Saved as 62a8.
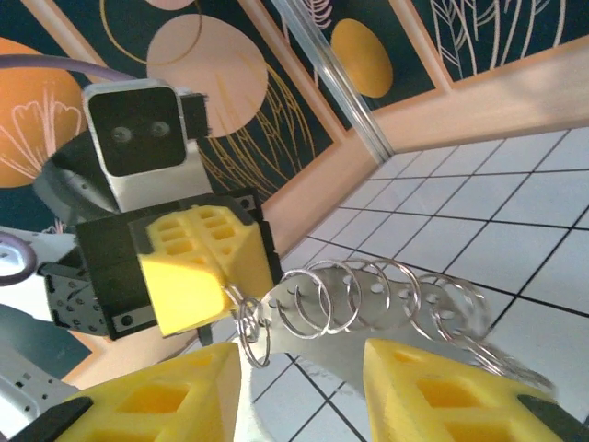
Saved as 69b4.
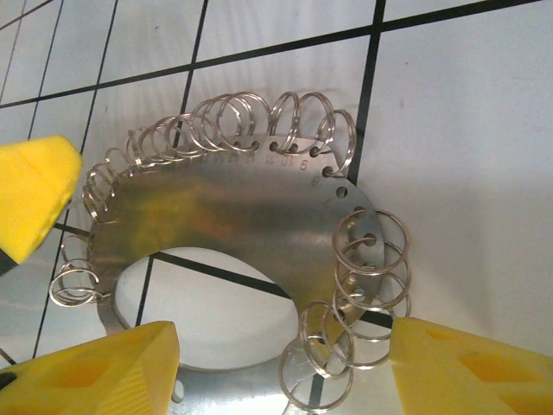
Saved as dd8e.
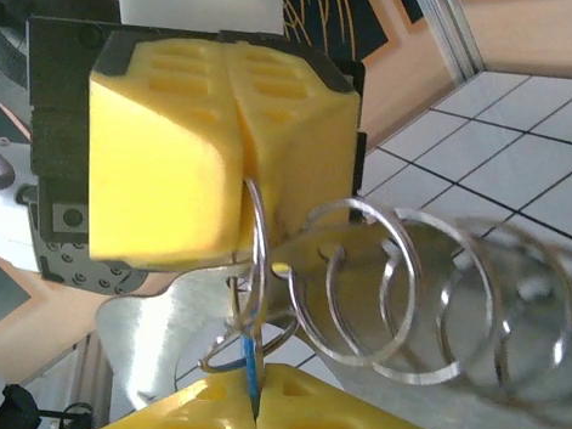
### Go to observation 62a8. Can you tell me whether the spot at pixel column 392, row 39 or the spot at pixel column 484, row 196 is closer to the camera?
spot at pixel column 484, row 196

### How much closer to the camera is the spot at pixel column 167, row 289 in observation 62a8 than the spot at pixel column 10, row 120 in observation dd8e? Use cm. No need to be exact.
52

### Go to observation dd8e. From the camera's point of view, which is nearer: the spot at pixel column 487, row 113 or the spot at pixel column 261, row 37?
spot at pixel column 261, row 37

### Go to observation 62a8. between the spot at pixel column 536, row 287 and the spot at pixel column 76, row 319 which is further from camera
spot at pixel column 536, row 287

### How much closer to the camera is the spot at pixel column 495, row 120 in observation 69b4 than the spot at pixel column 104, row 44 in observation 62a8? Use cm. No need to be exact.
60

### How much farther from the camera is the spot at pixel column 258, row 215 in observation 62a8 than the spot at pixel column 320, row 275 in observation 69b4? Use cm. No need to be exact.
11

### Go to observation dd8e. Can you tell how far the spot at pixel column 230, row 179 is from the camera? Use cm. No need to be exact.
7

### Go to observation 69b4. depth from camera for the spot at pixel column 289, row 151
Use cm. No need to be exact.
13

